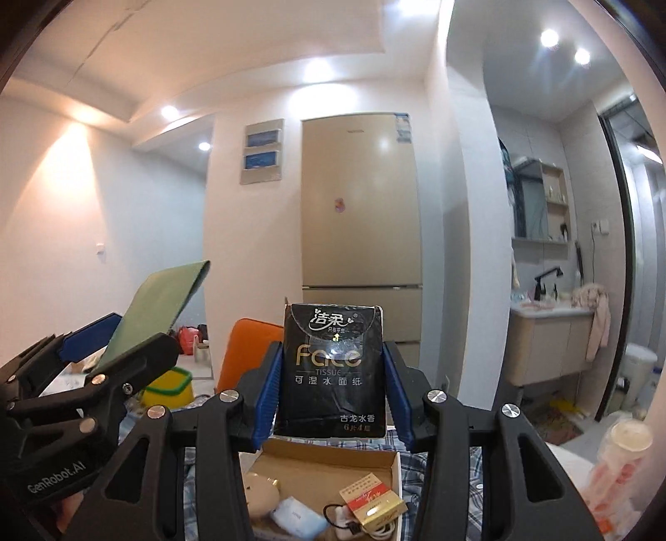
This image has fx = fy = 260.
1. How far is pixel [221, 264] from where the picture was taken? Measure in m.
Somewhere near 1.733 m.
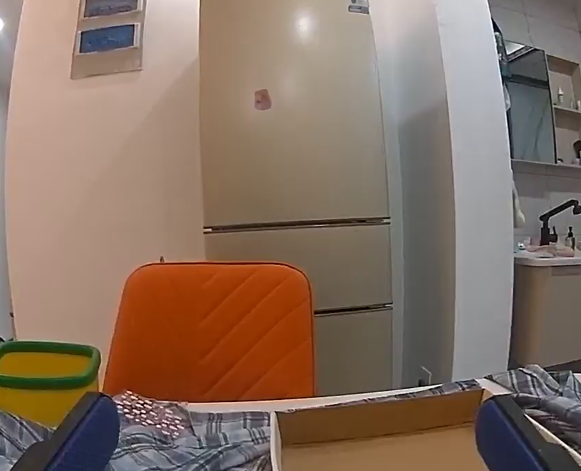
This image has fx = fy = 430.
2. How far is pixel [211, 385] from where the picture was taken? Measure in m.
Somewhere near 0.608 m.
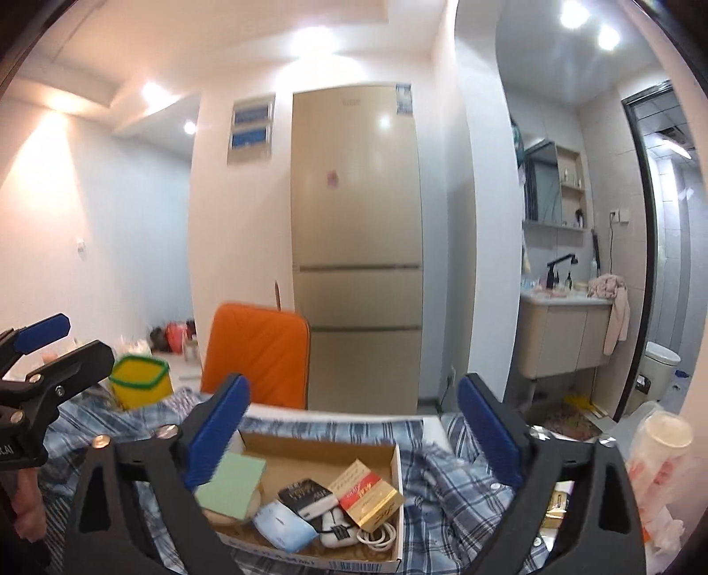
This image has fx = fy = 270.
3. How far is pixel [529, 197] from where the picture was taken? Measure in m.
Somewhere near 1.378 m.
